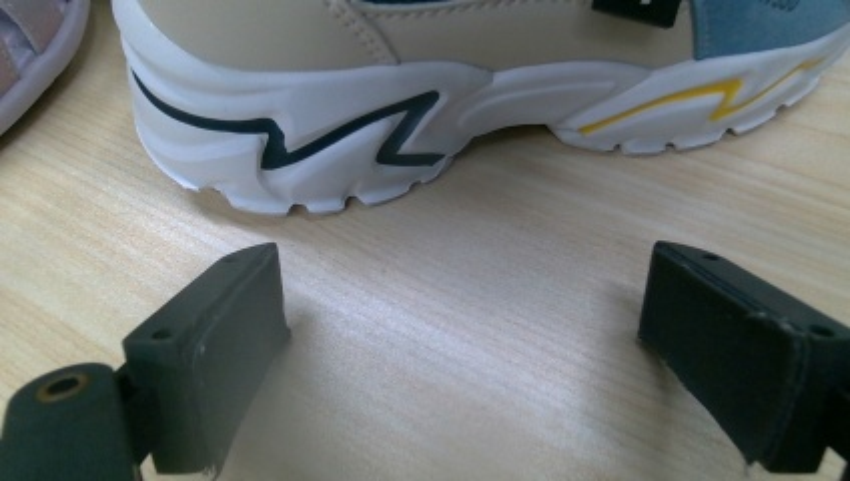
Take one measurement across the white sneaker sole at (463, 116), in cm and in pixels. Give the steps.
Real span ≈ 16.4 cm
Edge pixels: (135, 104), (752, 127)
Apparent span = √((752 - 135)² + (127 - 104)²) = 617 px
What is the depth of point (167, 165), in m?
0.107
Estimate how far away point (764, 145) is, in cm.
12.5
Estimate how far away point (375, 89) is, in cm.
9.2
